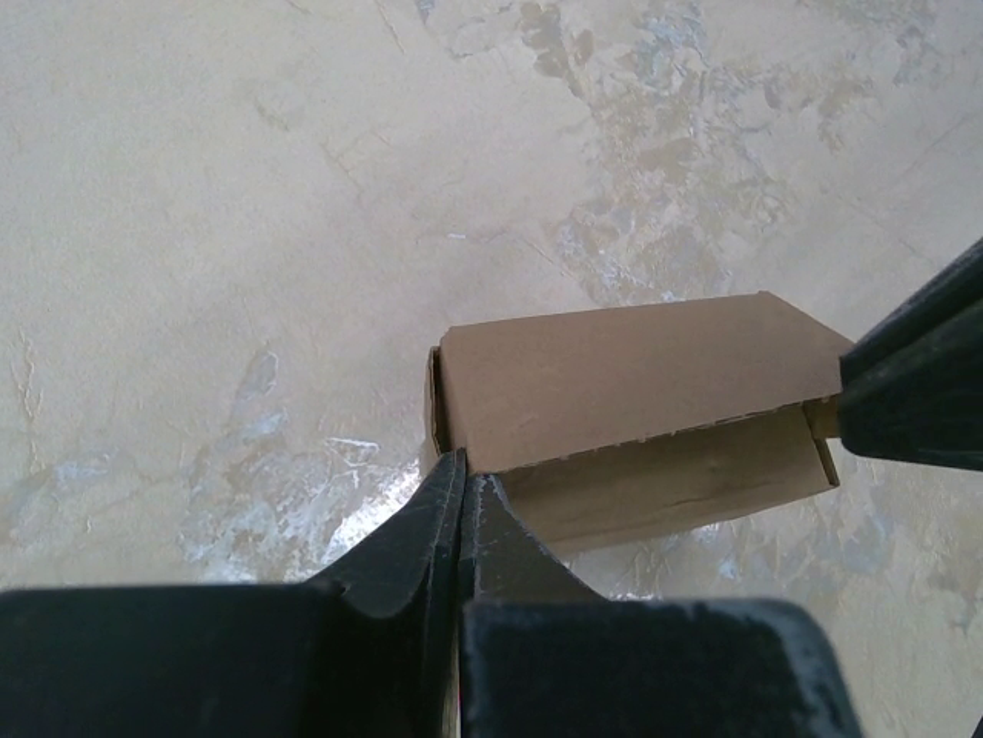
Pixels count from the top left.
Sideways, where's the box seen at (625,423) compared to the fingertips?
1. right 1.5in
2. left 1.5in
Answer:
1
